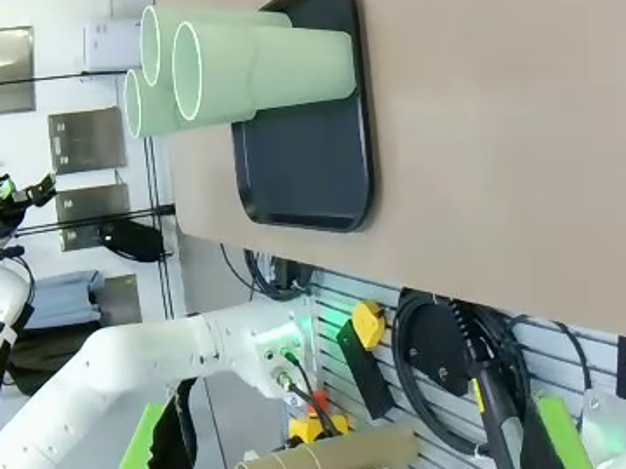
### please estimate depth for the spot at (176, 330)
Answer in mm. Number only.
1047

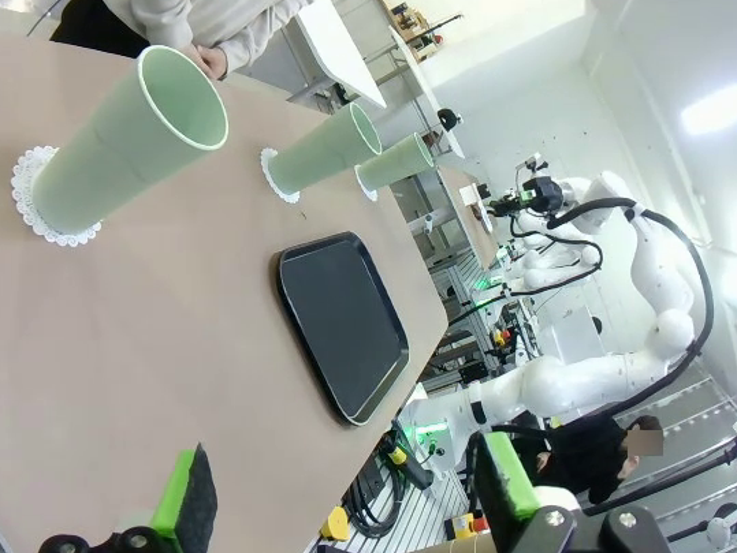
### please estimate depth for the spot at (516, 504)
Answer in mm. Number only.
109

